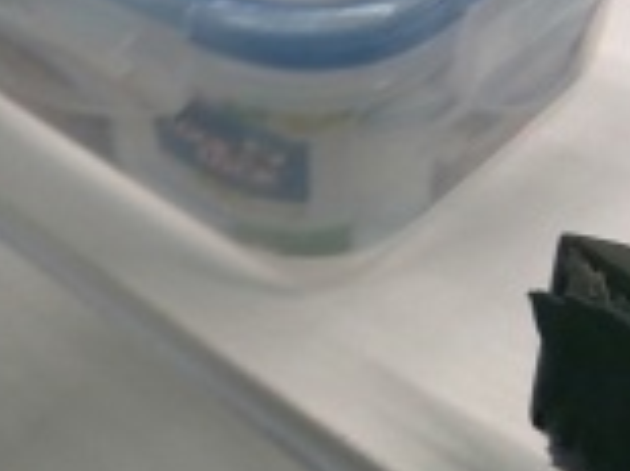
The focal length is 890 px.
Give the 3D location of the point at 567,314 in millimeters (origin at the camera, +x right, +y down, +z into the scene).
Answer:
(24, 8, 94)

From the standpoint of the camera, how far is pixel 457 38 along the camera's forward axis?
0.119 meters

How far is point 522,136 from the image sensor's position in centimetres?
16.5

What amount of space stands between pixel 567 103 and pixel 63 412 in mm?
240

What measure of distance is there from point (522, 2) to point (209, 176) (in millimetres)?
49

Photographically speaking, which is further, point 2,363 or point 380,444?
point 2,363

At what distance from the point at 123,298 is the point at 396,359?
4.4 centimetres

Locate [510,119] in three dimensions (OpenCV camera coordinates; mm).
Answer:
(31, -19, 158)

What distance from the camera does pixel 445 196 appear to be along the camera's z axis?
5.98 inches

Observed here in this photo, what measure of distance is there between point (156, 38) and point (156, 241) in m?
0.039

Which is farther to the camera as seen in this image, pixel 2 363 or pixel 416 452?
pixel 2 363

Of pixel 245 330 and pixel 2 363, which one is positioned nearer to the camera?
pixel 245 330

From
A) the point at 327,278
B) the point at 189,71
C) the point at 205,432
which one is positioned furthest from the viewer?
the point at 205,432

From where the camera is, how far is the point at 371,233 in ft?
0.448

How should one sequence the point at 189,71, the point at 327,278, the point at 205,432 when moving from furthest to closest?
the point at 205,432 → the point at 327,278 → the point at 189,71

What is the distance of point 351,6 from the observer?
11.0 centimetres

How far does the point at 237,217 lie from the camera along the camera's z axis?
136 millimetres

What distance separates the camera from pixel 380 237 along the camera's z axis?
0.455ft

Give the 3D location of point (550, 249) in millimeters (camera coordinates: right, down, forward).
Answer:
(35, 2, 147)

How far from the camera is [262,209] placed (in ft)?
0.431

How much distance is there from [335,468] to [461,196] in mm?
53

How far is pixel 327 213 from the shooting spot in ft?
0.427
